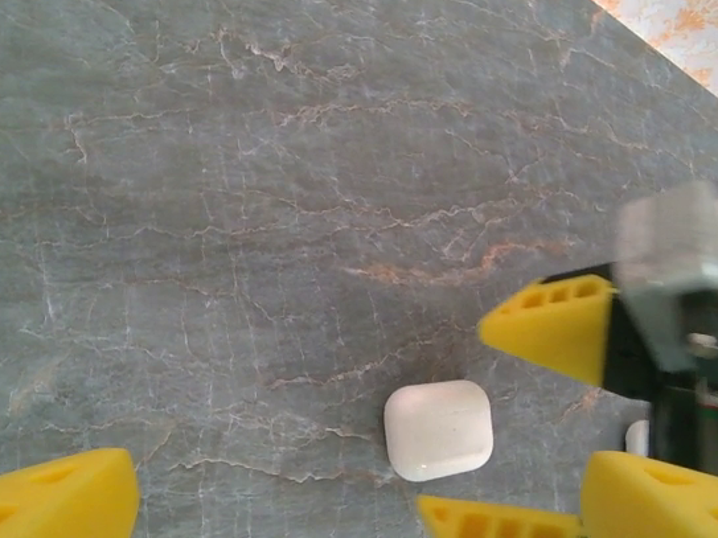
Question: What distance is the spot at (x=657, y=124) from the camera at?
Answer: about 45.8 cm

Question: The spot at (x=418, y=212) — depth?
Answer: about 29.7 cm

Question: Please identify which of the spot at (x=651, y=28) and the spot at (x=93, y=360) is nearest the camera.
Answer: the spot at (x=93, y=360)

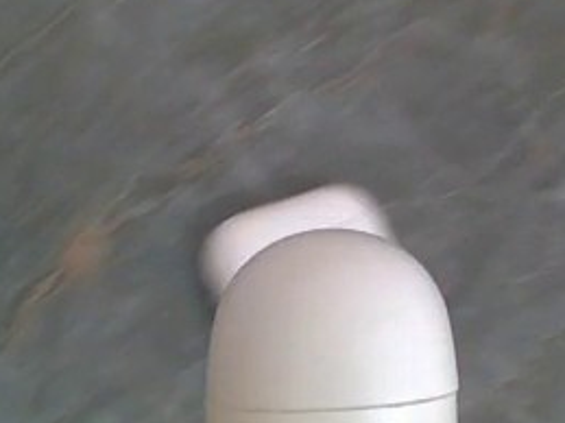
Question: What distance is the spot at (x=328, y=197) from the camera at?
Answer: about 26.4 cm

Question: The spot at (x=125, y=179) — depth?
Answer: about 25.7 cm

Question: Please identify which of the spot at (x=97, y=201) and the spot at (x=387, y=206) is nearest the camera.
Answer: the spot at (x=97, y=201)

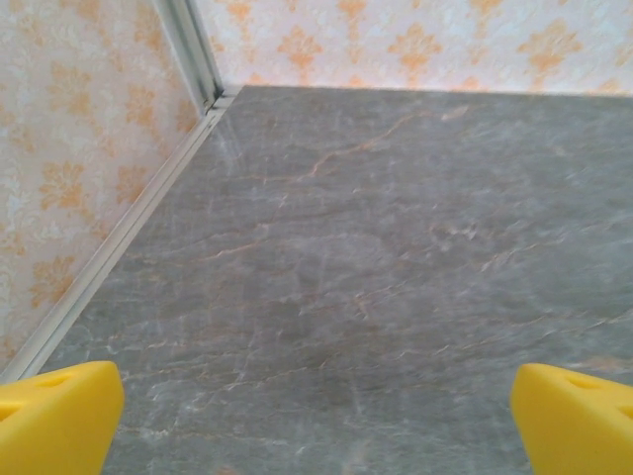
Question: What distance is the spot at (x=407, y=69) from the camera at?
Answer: about 47.4 cm

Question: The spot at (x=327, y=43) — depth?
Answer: about 48.0 cm

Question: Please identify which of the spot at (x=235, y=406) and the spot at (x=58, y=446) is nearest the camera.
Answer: the spot at (x=58, y=446)

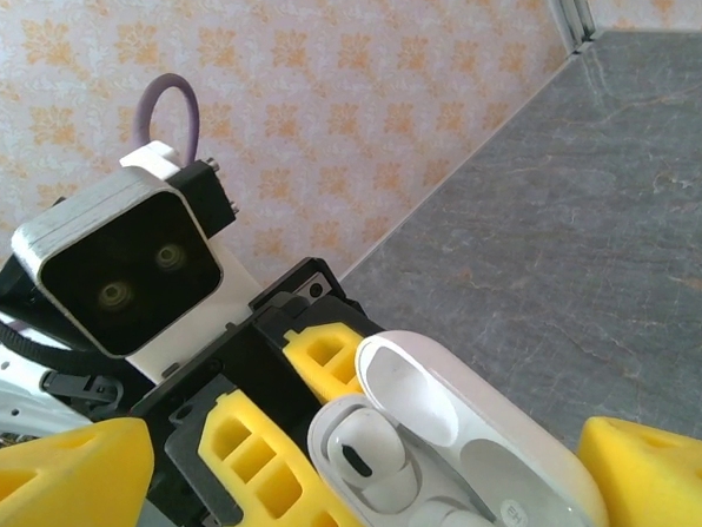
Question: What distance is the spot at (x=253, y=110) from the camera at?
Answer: about 64.6 cm

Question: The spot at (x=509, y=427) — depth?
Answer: about 8.3 cm

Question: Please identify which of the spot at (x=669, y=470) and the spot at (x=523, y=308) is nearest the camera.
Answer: the spot at (x=669, y=470)

